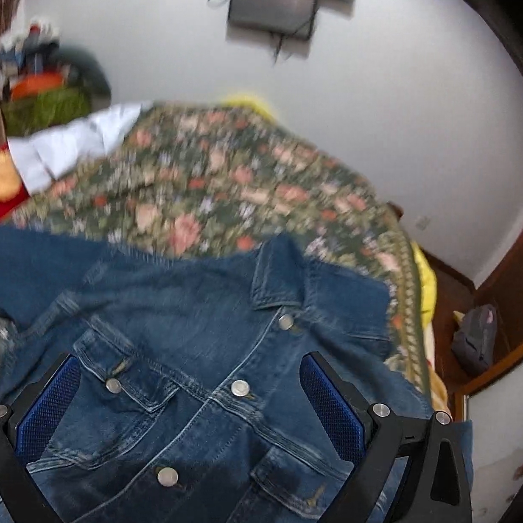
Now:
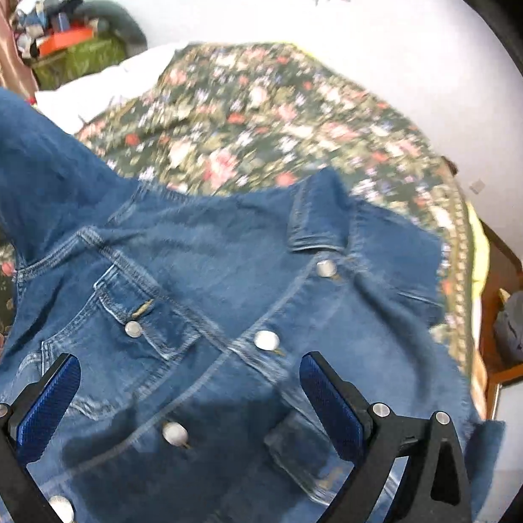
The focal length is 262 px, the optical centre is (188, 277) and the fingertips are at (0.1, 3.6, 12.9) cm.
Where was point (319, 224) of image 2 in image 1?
[277, 284]
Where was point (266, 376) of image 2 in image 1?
[243, 419]
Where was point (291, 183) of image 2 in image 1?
[250, 247]
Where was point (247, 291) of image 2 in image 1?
[216, 347]
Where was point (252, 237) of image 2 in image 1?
[217, 298]
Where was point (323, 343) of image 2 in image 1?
[289, 384]
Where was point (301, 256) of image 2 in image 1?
[263, 313]
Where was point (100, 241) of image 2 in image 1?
[78, 309]
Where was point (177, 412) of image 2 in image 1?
[166, 456]
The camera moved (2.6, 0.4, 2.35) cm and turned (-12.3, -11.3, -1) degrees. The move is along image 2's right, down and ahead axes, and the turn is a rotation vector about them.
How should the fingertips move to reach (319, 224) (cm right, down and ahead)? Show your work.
In image 1: (277, 284)
Lens distortion: too large to triangulate
Depth by eye ≈ 23.2 cm
Right of the camera ≈ 13.0 cm
Down from the camera ≈ -5.3 cm
Offset = (right, down, depth) − fingertips = (13.0, -5.3, 23.2) − (0.1, 3.6, 12.9) = (12.9, -8.9, 10.3) cm
Between the fingers? no
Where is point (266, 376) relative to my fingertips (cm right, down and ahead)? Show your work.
In image 1: (243, 419)
Lens distortion: large, but it has little effect on this depth
With the camera's turn undone = (243, 419) rotated by (12.3, 11.3, 1) degrees = (291, 360)
Shift in x = 291 − 266 = 25 px
Pixels from centre = 291 − 188 = 103 px
Depth = (focal length × move right − pixels from centre × move ahead) ÷ shift = (262 × 2.6 − 103 × 2.35) ÷ 25 = (681.2 − 242.05) ÷ 25 = 439.15 ÷ 25 = 17.6 cm
Right of the camera ≈ 5.7 cm
Down from the camera ≈ 7.3 cm
Offset = (right, down, depth) − fingertips = (5.7, 7.3, 17.6) − (0.1, 3.6, 12.9) = (5.6, 3.7, 4.7) cm
Between the fingers? no
